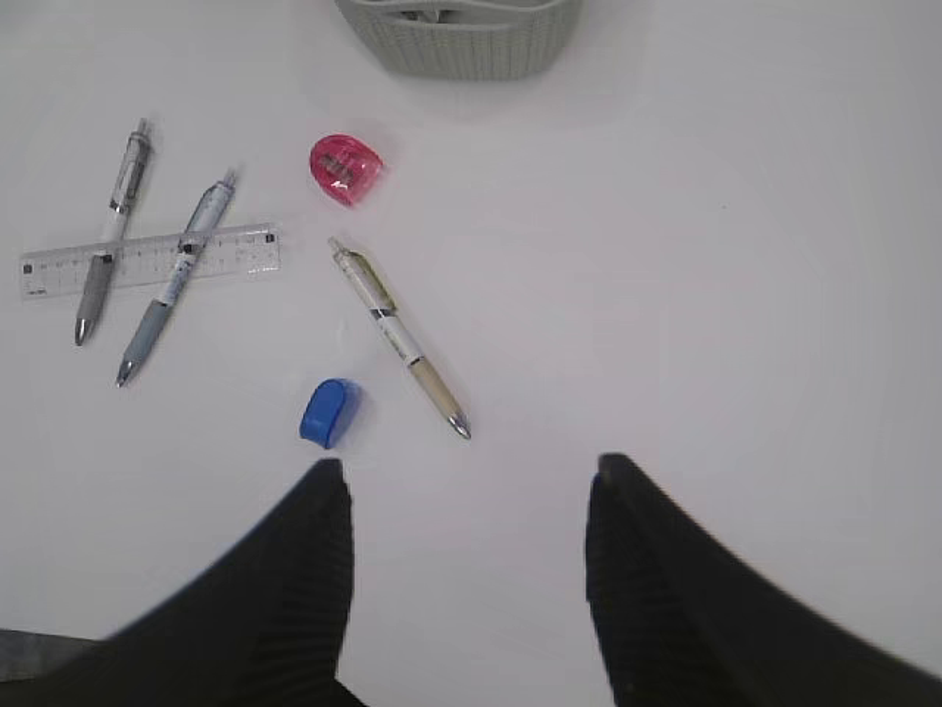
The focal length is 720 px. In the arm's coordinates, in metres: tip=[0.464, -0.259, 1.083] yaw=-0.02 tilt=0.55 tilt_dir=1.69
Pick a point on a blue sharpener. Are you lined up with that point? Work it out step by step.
Blue sharpener: at (334, 401)
Spot straight below the gripper: (500, 430)
Offset right in the picture ≈ -0.089 m
Offset up in the picture ≈ 0.017 m
Picture right, in the arm's axes = (cos(yaw), sin(yaw)) = (cos(-0.02), sin(-0.02)) = (1.000, -0.020)
Picture up, in the arm's axes = (-sin(yaw), cos(yaw)) = (0.020, 1.000)
Move = offset right × picture right + offset up × picture up = -0.089 × (1.000, -0.020) + 0.017 × (0.020, 1.000) = (-0.089, 0.019) m
New position = tip + move = (0.464, -0.259) + (-0.089, 0.019) = (0.375, -0.240) m
Length of the move = √((-0.089)² + 0.019²) = 0.091 m
Lined up (within 0.02 m)? 0.091 ≥ 0.02, so no
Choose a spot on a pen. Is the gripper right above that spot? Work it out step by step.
Pen: at (355, 265)
Spot straight below the gripper: (500, 430)
Offset right in the picture ≈ -0.086 m
Offset up in the picture ≈ 0.099 m
Picture right, in the arm's axes = (cos(yaw), sin(yaw)) = (cos(-0.02), sin(-0.02)) = (1.000, -0.020)
Picture up, in the arm's axes = (-sin(yaw), cos(yaw)) = (0.020, 1.000)
Move = offset right × picture right + offset up × picture up = -0.086 × (1.000, -0.020) + 0.099 × (0.020, 1.000) = (-0.084, 0.101) m
New position = tip + move = (0.464, -0.259) + (-0.084, 0.101) = (0.380, -0.158) m
Length of the move = √((-0.084)² + 0.101²) = 0.131 m
Lined up (within 0.02 m)? 0.131 ≥ 0.02, so no
